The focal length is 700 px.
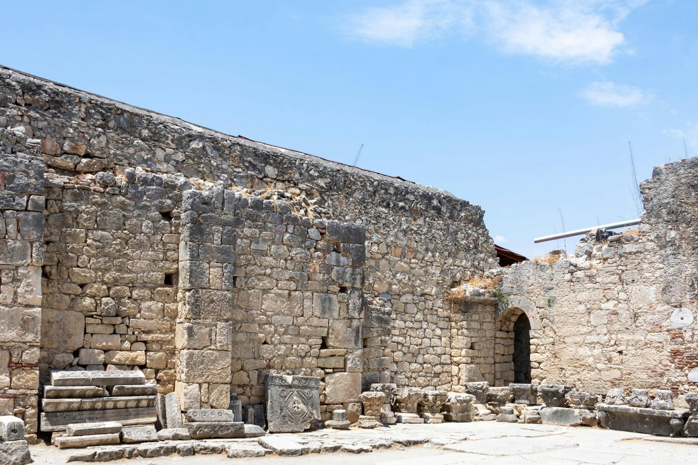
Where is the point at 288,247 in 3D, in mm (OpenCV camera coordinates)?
(-977, 250, 11306)

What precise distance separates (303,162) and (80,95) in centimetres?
434

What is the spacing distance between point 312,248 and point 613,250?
20.2 ft

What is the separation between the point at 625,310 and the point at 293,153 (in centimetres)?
715

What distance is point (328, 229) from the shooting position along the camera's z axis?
1184cm

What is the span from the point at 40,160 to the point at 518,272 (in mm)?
10332

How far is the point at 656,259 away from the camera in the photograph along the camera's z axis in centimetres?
1297

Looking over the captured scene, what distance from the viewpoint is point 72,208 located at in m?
9.40

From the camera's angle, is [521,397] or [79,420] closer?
[79,420]

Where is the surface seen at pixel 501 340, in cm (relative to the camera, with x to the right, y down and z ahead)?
(349, 247, 1605)

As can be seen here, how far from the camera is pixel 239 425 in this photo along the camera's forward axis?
9.42 meters

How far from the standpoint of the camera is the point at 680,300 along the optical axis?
41.1 ft

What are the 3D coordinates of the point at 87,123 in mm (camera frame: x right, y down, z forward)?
(-3972, -1655, 10698)

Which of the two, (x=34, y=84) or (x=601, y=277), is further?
(x=601, y=277)

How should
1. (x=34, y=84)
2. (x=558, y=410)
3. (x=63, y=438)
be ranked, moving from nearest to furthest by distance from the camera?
(x=63, y=438), (x=34, y=84), (x=558, y=410)

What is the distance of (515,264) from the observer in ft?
51.5

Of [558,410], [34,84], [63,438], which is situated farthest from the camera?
[558,410]

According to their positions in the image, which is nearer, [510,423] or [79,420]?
[79,420]

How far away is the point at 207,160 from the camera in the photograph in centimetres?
1216

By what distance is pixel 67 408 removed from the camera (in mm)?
8587

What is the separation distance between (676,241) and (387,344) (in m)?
5.76

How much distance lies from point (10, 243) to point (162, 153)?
11.4 ft

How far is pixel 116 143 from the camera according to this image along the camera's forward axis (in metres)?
11.0
